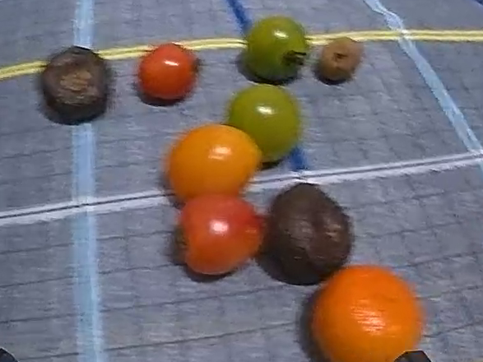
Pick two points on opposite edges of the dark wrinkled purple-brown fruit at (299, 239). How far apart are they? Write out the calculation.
Real span ~ 3.7 cm
Opposite edges: (271, 264), (339, 204)
Span in the image = sqrt((339 - 271)**2 + (264 - 204)**2) = 91 px
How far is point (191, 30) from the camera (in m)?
0.308
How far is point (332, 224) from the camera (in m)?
0.193
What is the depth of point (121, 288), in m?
0.204
